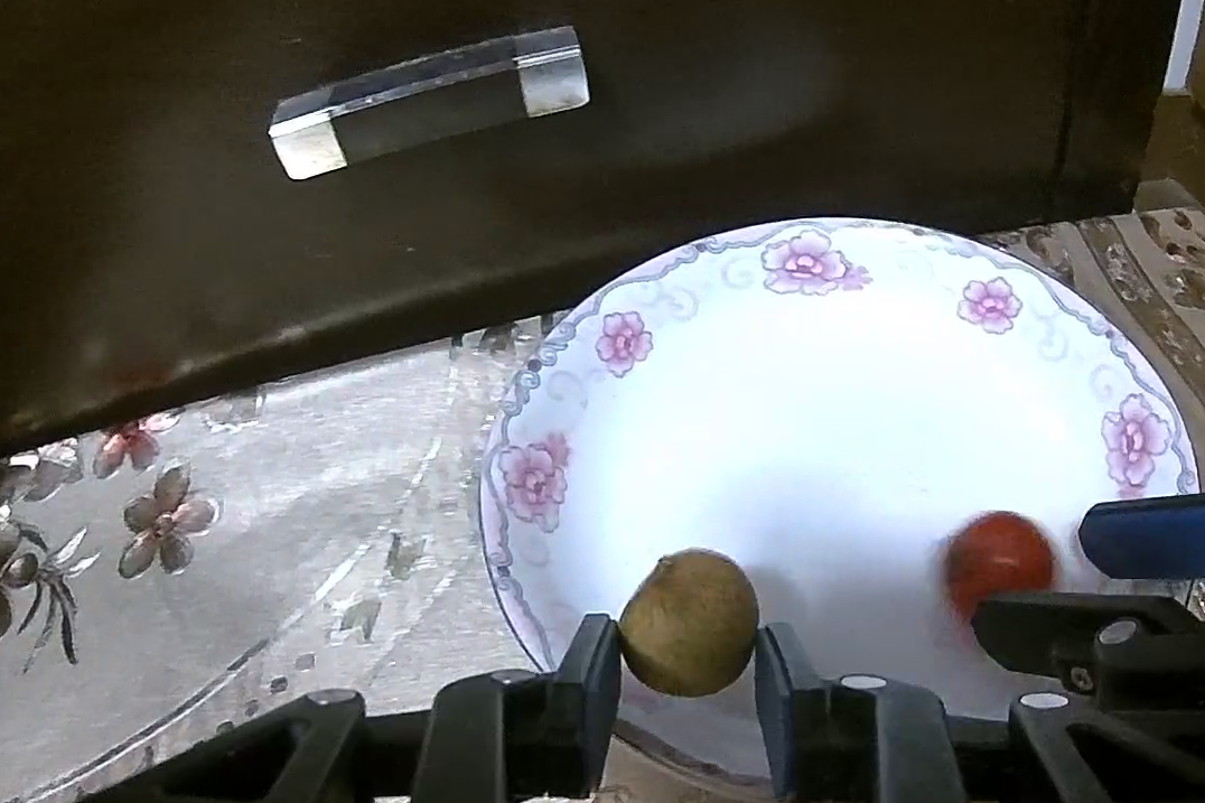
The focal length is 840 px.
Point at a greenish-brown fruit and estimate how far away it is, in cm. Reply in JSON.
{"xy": [691, 616], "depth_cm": 14.3}
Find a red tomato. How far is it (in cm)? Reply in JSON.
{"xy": [1002, 550], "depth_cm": 17.5}
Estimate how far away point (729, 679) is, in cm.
14.5
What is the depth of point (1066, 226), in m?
0.283
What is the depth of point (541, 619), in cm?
17.8
